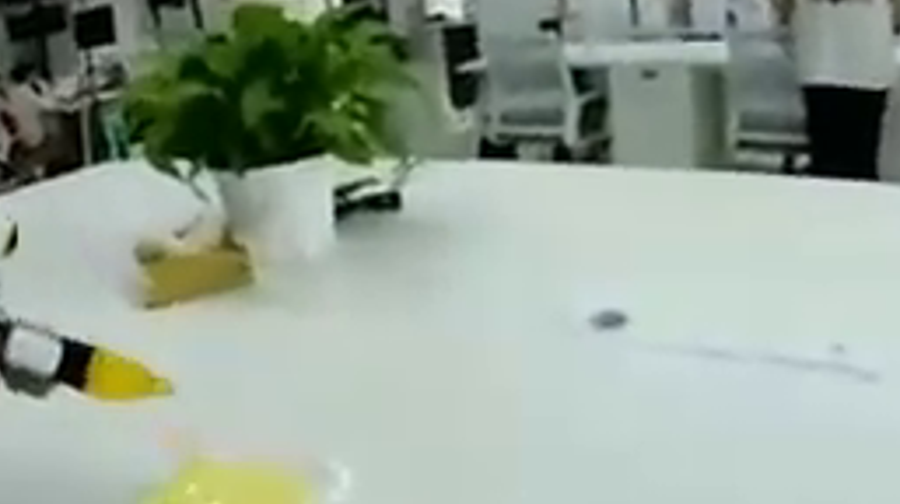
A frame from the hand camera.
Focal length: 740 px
* **the plant at 264,92_width (m):** 0.191
* **the plant at 264,92 actual length (m):** 0.351
* **distance camera to the plant at 264,92 (m):** 0.810
